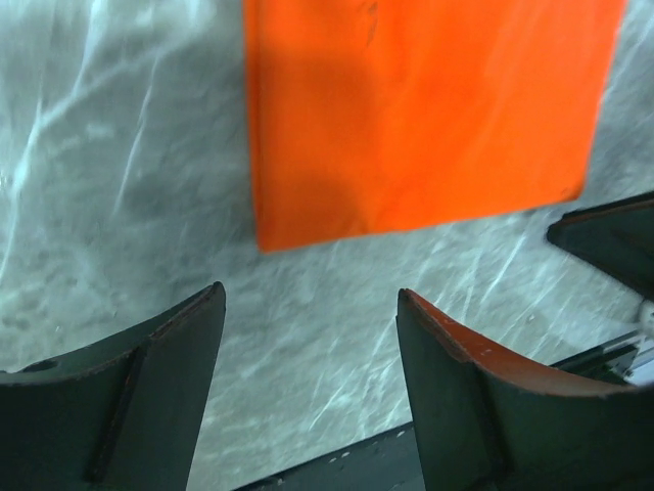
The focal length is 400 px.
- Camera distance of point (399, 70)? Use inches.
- 6.6 inches.
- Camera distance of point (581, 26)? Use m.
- 0.205 meters.
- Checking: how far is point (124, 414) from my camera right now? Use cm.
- 7.7 centimeters.
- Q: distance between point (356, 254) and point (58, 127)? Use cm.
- 14.3 centimeters.
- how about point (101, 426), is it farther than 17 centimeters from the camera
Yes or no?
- No.
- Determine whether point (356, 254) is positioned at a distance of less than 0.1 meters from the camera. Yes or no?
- No.
